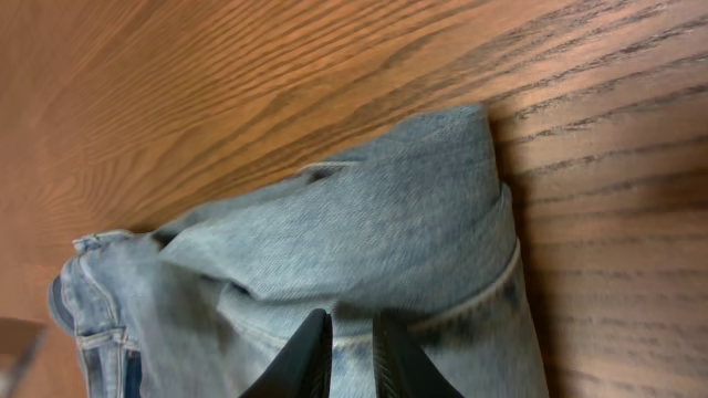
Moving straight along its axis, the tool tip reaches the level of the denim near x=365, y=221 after 0.030 meters.
